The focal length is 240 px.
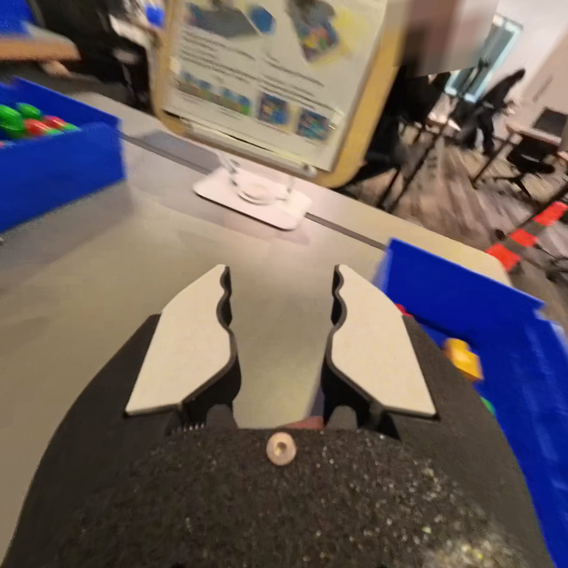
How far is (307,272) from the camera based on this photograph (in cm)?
40.6

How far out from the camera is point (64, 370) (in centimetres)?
23.3

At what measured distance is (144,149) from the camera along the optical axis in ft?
1.836

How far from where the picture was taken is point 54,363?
0.235 m

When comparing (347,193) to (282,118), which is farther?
(347,193)

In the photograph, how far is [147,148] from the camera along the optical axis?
0.566 metres

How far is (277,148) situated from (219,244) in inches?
7.03

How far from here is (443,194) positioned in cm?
297.2

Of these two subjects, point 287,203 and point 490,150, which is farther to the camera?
point 490,150

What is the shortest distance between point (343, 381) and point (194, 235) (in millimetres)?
391

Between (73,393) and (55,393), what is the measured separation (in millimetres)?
15

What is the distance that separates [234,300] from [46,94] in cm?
49.8

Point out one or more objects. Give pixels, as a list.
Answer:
- blocks (462, 362)

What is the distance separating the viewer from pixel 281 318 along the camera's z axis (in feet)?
1.085

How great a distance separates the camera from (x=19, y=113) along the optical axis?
0.399 metres

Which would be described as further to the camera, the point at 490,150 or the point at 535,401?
the point at 490,150

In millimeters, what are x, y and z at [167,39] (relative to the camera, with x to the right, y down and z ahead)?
(-171, -360, 350)

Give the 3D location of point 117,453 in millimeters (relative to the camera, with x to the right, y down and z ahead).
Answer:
(-36, 37, 52)
